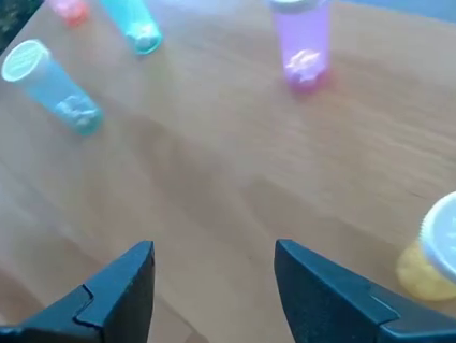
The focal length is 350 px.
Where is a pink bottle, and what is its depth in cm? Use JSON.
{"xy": [300, 15], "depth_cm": 14.1}
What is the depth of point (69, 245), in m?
0.389
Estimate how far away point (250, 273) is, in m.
0.164
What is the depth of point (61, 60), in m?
0.272
